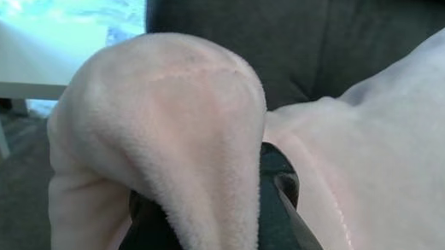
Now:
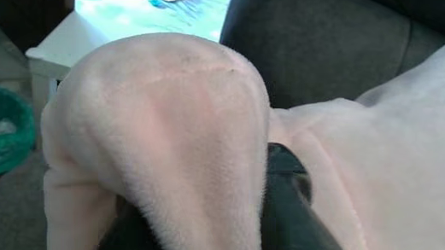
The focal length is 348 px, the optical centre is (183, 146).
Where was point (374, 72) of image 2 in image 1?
[302, 33]
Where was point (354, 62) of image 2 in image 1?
[280, 27]
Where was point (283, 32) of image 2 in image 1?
[204, 10]
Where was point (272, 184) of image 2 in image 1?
on the gripper
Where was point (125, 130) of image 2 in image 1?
moved
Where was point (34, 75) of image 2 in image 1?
out of view
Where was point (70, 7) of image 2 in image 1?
out of view
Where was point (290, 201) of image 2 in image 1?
on the gripper
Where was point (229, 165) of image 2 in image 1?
moved
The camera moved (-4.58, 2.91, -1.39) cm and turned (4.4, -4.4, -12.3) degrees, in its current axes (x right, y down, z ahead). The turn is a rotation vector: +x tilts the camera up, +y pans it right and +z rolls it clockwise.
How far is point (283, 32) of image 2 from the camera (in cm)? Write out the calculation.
In image 1: (204, 10)
Lens distortion: small
With the camera's turn undone = (204, 10) rotated by (-4.4, 4.4, 12.3) degrees = (255, 49)
Parallax in x = 255 - 283 = -28 px
Pixels from centre = 255 - 183 = 72 px
Depth = (focal length · move right - pixels from centre · move ahead) / parallax = (348 · (-4.58) - 72 · (-1.39)) / (-28) = (-1593.84 - (-100.08)) / (-28) = -1493.76 / (-28) = 53.3 cm
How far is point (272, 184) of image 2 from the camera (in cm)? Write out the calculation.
In image 1: it moves with the camera, so can't triangulate
Estimated depth ≈ 7.0 cm
